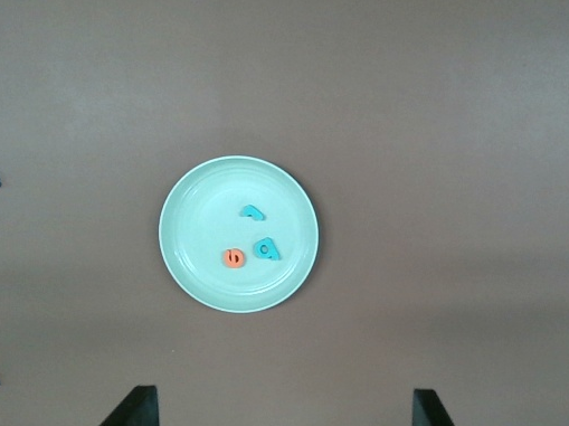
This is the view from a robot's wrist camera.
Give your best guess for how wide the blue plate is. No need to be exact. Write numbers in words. Twenty centimetres.
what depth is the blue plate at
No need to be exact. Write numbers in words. Fifty-six centimetres.
